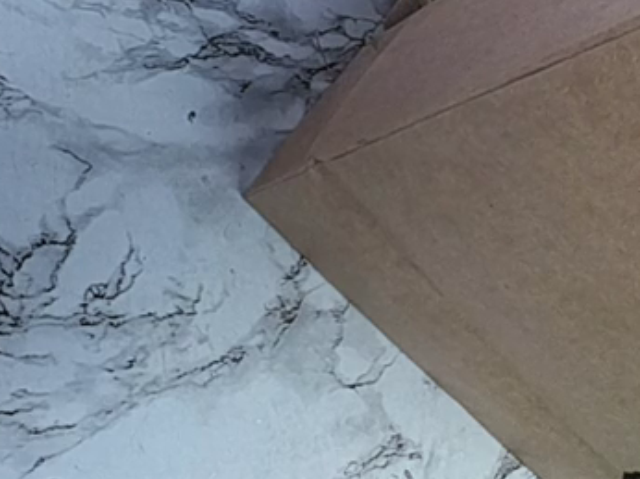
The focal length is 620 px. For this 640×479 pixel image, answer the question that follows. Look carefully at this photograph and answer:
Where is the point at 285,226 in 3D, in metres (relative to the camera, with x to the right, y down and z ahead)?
(-0.014, -0.005, 0.264)

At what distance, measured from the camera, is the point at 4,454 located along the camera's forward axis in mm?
188

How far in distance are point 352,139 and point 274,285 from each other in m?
0.08

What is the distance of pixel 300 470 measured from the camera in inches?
9.99

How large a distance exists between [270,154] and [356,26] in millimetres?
99

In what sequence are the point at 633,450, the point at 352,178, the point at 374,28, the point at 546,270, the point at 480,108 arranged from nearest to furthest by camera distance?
the point at 480,108
the point at 546,270
the point at 352,178
the point at 633,450
the point at 374,28

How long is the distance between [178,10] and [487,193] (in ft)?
0.54

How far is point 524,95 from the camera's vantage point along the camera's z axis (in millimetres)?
150

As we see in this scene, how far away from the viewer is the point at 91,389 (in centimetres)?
21.2

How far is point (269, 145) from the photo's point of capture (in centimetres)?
27.7

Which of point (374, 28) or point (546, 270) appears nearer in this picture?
point (546, 270)

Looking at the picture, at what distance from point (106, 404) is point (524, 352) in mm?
162

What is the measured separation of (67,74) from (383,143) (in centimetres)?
12.9

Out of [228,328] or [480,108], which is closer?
[480,108]

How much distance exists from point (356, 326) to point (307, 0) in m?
0.17

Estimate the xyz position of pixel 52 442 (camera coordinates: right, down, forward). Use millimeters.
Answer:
(-94, 72, 199)

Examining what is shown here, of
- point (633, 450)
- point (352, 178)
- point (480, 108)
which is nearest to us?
point (480, 108)

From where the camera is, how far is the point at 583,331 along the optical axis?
0.685 ft

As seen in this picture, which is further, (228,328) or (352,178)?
(228,328)

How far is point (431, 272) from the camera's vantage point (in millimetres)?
233

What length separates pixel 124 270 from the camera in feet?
0.75

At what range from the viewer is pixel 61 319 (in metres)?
0.21

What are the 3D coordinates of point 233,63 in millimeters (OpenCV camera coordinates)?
(-39, -79, 273)
